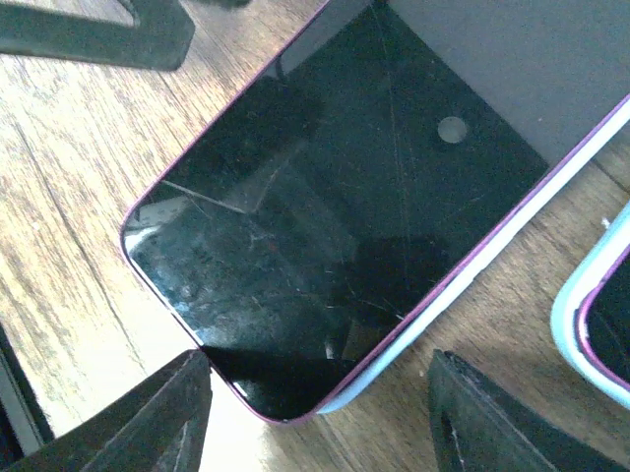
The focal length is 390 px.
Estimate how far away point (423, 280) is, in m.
0.087
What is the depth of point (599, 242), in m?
0.086
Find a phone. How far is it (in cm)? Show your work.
Pixel: (388, 152)
Endpoints: (280, 53), (491, 258)
Size in pixels = √((491 − 280)² + (258 − 53)²) = 294 px
True size ≈ 7.4 cm
Depth = focal length × true size / size in pixels = 390 × 7.4 / 294 = 9.8 cm
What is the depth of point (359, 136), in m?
0.094
